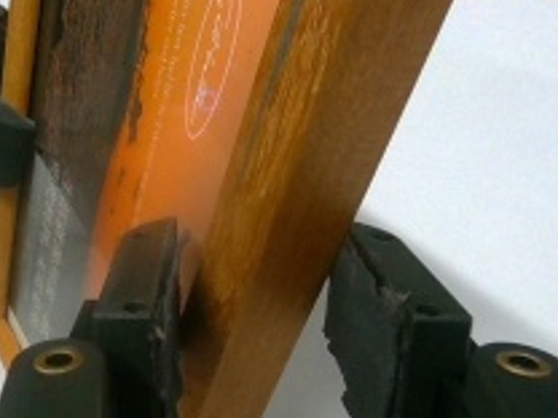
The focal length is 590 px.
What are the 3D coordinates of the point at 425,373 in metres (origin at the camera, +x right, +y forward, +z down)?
(0.018, 0.076, 0.021)

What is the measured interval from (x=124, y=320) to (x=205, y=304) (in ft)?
0.062

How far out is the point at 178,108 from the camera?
0.095m

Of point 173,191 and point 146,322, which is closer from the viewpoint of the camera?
point 146,322

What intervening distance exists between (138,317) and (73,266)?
0.091 meters

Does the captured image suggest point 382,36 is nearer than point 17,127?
Yes

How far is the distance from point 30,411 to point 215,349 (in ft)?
0.108

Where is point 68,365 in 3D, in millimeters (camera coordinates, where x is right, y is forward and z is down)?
(-24, 64, 18)

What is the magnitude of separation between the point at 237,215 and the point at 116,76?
0.051 metres

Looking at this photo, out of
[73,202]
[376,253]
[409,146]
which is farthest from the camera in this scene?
[409,146]

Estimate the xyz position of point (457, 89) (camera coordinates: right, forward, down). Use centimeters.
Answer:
(9.0, 31.8, -6.1)

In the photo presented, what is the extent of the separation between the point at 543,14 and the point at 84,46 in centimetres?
32.0

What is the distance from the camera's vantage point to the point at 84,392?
0.194 feet

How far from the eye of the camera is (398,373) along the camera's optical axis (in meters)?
0.076

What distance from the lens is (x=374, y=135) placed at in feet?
0.268

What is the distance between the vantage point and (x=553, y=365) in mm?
72

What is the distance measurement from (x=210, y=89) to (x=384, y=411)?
5.2 cm

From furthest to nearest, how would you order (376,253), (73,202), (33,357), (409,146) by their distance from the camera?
1. (409,146)
2. (73,202)
3. (376,253)
4. (33,357)

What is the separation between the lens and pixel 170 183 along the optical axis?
97mm

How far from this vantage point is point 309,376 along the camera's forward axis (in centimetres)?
20.0

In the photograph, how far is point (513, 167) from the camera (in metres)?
0.271

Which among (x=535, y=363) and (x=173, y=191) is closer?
(x=535, y=363)

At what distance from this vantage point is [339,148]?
0.078 metres
